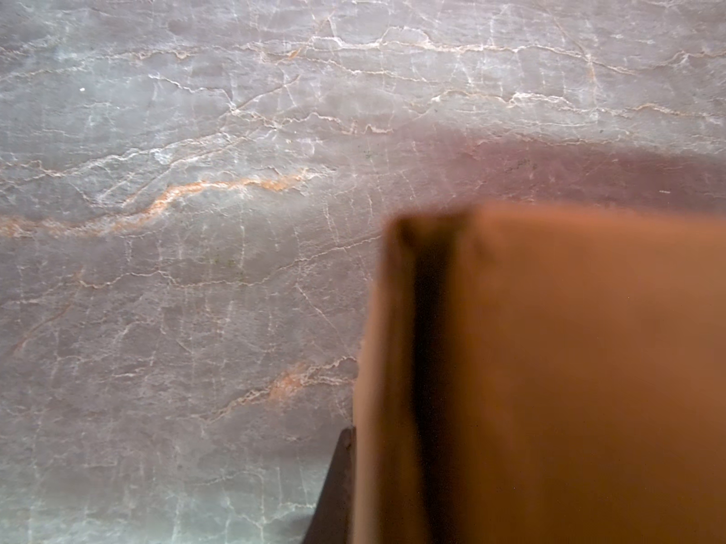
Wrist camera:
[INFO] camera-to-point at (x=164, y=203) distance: 16.5 cm
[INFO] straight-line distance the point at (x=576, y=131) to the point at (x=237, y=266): 21.4 cm
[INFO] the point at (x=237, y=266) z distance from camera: 15.7 cm
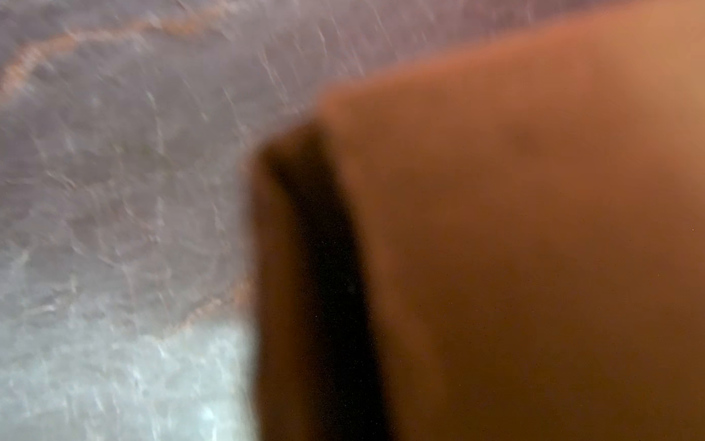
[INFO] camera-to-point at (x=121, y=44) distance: 14.1 cm
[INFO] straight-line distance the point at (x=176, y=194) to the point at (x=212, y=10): 7.0 cm
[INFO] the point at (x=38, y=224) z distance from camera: 14.3 cm
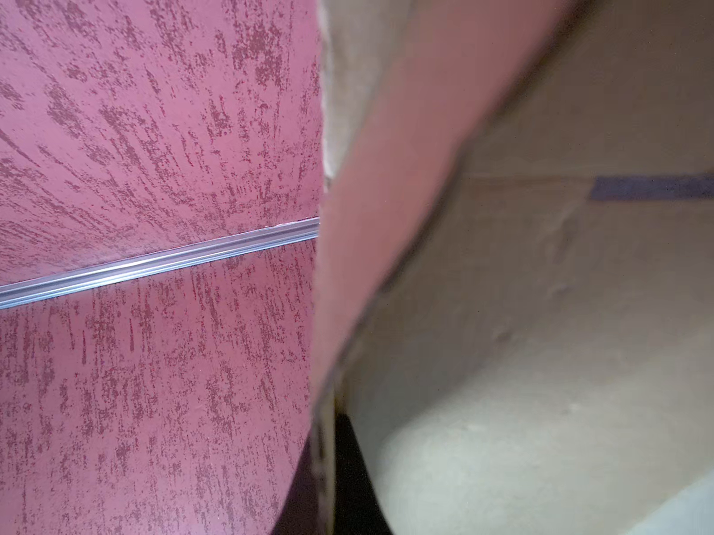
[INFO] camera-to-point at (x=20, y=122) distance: 26.2 cm
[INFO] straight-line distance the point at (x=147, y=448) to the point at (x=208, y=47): 64.1 cm
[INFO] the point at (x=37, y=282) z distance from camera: 54.2 cm
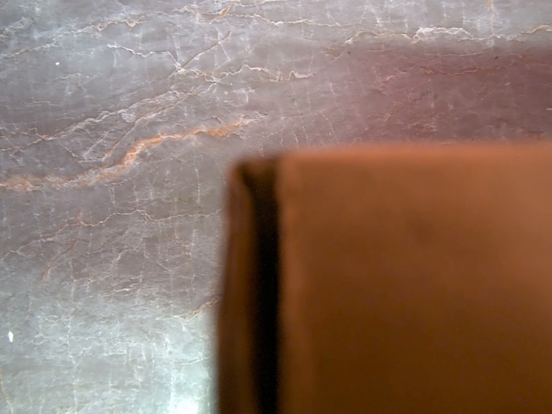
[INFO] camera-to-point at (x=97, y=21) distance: 18.2 cm
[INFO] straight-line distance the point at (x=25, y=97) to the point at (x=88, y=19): 7.1 cm
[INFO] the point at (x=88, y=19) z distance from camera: 18.2 cm
